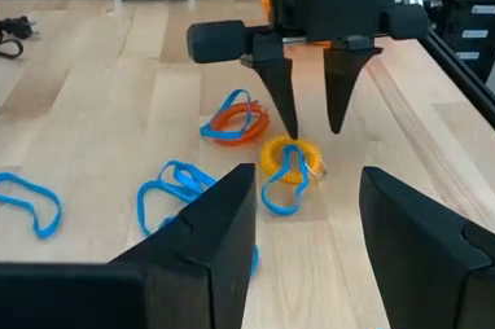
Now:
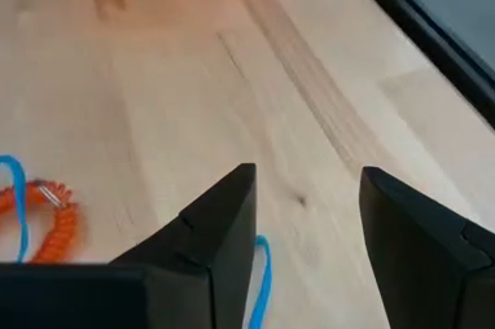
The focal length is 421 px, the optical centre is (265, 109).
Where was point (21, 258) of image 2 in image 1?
[241, 125]
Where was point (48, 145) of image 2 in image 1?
[254, 93]
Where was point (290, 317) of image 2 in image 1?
[355, 168]
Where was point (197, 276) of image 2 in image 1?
on the gripper
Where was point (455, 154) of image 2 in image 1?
[463, 136]
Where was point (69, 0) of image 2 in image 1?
hidden
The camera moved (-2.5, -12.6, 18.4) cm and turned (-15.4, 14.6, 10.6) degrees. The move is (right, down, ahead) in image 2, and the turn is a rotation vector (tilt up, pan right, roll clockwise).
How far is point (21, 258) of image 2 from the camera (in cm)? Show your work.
Match in image 1: (241, 125)
Lens distortion: small
Without the rotation = (241, 125) rotated by (15.4, -14.6, -10.6) degrees = (120, 23)
Parallax in y = 23 - 258 = -235 px
Pixels from centre = 23 - 109 = -86 px
Depth = (focal length * move down - pixels from centre * move ahead) / parallax = (421 * (-12.6) - (-86) * 18.4) / (-235) = (-5304.6 - (-1582.4)) / (-235) = -3722.2 / (-235) = 15.8 cm
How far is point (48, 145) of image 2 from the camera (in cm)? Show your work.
Match in image 1: (254, 93)
Lens distortion: small
Without the rotation = (254, 93) rotated by (15.4, -14.6, -10.6) degrees = (126, -14)
Parallax in y = -14 - 145 = -159 px
Pixels from centre = -14 - 109 = -123 px
Depth = (focal length * move down - pixels from centre * move ahead) / parallax = (421 * (-12.6) - (-123) * 18.4) / (-159) = (-5304.6 - (-2263.2)) / (-159) = -3041.4 / (-159) = 19.1 cm
